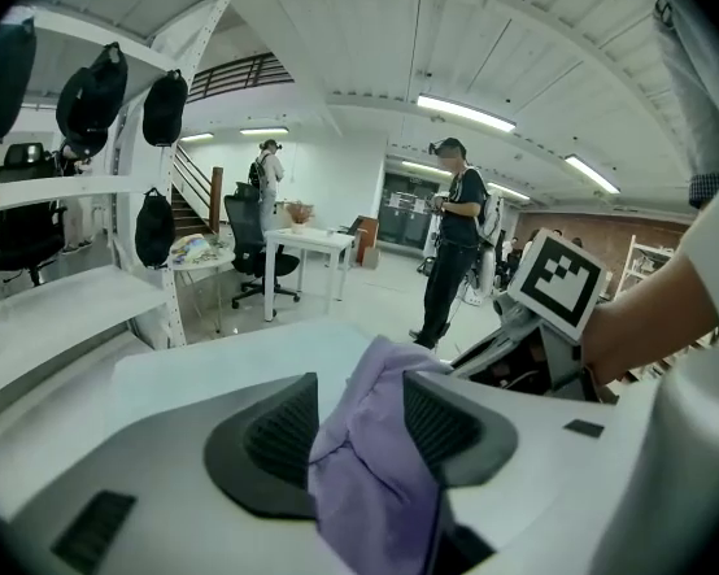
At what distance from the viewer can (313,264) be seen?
335.1cm

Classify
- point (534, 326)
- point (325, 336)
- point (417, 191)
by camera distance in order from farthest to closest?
point (417, 191) → point (325, 336) → point (534, 326)

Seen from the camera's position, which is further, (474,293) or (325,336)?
(474,293)

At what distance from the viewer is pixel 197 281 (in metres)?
1.356

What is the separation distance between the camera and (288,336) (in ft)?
1.579

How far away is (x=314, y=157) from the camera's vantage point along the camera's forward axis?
11.907ft

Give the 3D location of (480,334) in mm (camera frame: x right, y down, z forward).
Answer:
(1442, 565, 2087)

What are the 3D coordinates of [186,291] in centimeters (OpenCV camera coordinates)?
(-137.7, 4.2, 125.0)

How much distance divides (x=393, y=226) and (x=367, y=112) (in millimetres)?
3293

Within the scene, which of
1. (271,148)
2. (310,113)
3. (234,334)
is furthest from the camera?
(310,113)

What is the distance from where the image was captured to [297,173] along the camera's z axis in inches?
147.92

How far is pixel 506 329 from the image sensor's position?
0.532 ft

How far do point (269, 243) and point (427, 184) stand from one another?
529.6 centimetres

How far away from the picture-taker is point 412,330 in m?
1.907

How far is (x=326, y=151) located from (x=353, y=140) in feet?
2.018

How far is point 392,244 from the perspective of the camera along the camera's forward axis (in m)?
5.757

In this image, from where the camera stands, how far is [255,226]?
5.650 ft

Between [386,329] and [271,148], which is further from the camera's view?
[271,148]

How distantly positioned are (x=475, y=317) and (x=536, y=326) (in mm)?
2880

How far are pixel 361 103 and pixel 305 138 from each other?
5.837 ft

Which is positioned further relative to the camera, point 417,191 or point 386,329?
point 417,191

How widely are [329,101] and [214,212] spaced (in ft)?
9.369

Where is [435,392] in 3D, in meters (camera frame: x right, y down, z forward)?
(0.038, 0.053, 0.089)
